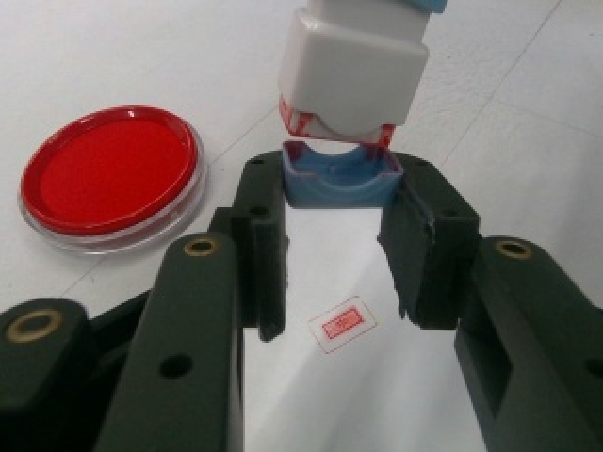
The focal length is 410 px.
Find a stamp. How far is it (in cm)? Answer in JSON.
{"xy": [347, 321], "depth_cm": 14.6}
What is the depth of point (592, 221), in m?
0.169
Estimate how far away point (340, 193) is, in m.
0.100
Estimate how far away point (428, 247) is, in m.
0.082
